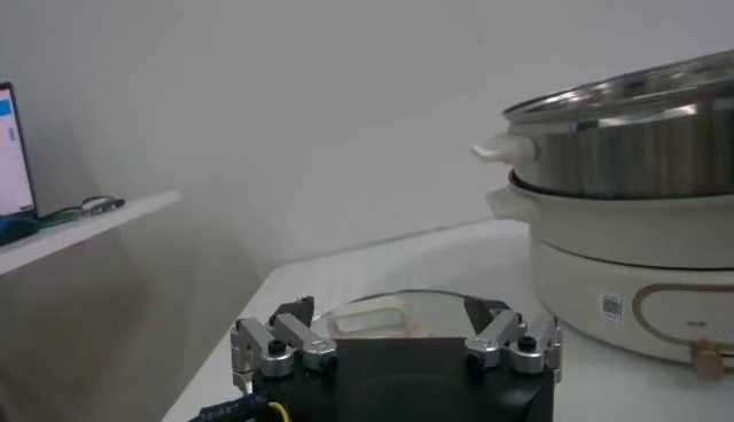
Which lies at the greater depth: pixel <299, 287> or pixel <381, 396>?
pixel <299, 287>
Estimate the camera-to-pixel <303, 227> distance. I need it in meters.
0.770
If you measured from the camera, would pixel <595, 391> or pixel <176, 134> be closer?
pixel <595, 391>
